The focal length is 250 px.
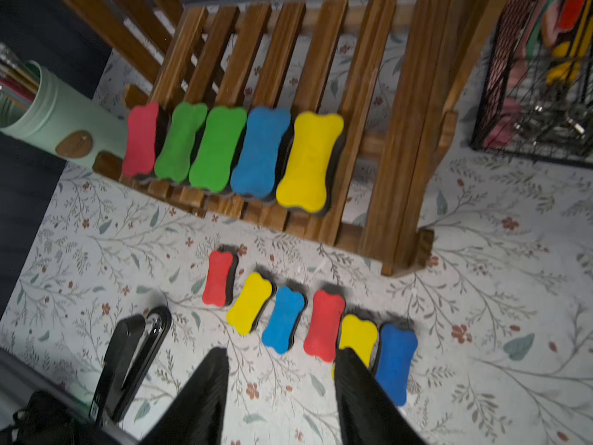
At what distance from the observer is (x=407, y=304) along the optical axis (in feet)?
0.98

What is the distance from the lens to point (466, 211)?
307 mm

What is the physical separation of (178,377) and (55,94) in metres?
0.41

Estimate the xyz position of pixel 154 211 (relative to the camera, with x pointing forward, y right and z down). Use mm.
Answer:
(418, -246, -18)

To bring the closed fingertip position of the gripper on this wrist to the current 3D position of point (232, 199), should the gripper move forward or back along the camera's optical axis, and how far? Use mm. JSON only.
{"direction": "forward", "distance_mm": 118}

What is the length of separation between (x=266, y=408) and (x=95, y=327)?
0.31 metres

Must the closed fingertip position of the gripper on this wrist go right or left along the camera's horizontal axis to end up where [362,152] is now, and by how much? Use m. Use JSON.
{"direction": "right", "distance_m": 0.058}

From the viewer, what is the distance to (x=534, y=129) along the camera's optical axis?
271 millimetres

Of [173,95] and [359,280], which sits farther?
[359,280]

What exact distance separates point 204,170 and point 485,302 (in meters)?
0.32

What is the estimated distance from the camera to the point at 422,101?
189 millimetres

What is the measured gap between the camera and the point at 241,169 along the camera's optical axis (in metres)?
0.20

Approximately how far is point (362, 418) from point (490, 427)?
0.29 meters

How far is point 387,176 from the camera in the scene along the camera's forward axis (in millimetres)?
185

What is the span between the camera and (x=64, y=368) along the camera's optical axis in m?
0.39

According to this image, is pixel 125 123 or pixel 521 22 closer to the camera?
pixel 521 22

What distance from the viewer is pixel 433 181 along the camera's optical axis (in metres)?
0.32

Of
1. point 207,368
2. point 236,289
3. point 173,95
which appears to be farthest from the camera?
point 236,289

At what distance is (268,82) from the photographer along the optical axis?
0.23 metres

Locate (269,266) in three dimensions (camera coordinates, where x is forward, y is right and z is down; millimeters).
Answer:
(349, -39, 57)

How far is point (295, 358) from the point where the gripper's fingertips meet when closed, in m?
0.24

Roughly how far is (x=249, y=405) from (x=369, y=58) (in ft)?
1.24

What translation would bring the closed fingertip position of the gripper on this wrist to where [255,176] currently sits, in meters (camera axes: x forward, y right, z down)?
(0.095, -0.028, -0.082)

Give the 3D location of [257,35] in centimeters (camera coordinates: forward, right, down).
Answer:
(24.5, -3.9, -17.5)

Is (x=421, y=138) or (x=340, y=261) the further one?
(x=340, y=261)

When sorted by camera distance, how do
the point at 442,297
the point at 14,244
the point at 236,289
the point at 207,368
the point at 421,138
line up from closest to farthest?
the point at 207,368 < the point at 421,138 < the point at 442,297 < the point at 236,289 < the point at 14,244

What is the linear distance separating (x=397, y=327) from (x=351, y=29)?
29.2 cm
